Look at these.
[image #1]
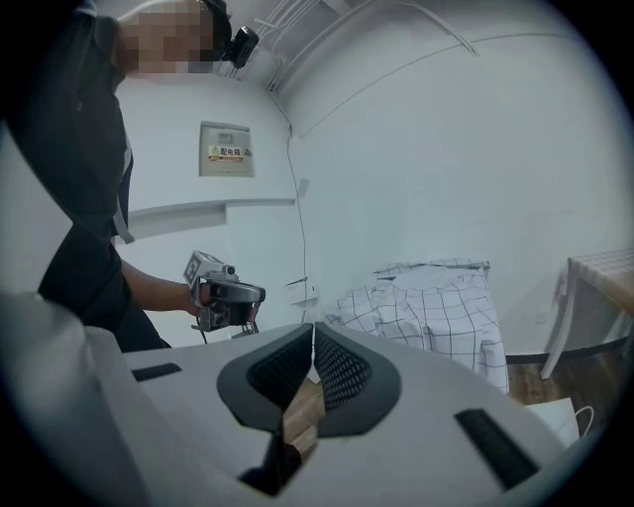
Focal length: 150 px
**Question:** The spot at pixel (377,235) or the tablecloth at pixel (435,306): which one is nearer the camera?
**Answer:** tablecloth at pixel (435,306)

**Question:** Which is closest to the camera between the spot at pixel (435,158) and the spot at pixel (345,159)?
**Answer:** spot at pixel (435,158)

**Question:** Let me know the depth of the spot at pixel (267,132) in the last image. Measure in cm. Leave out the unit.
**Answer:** 124.3

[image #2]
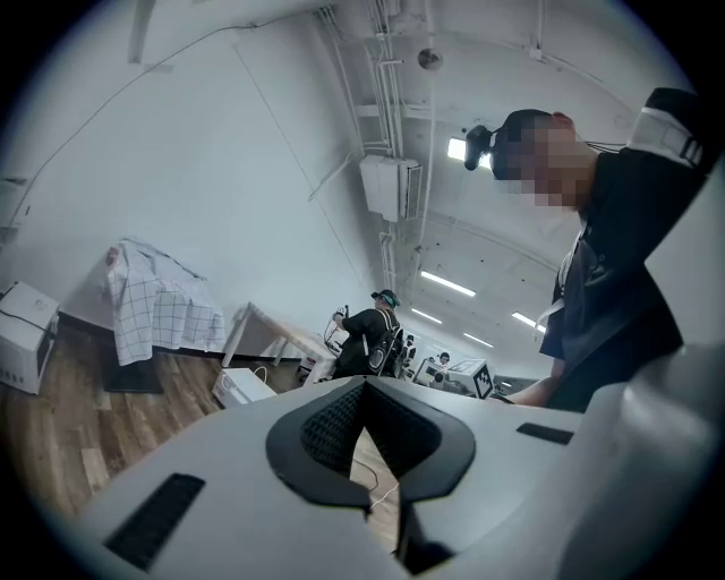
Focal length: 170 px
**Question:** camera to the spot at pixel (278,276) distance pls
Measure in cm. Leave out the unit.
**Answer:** 186.1

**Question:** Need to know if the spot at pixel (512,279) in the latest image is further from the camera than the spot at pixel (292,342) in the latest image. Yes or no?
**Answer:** Yes

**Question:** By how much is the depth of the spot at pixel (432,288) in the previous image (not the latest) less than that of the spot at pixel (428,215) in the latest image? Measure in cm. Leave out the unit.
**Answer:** 225.2

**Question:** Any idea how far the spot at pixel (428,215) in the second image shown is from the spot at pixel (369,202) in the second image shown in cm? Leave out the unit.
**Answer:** 110.8

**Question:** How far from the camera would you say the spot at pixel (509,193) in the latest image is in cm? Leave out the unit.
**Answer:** 171.4

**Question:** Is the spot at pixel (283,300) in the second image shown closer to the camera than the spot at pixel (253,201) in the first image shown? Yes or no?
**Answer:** No

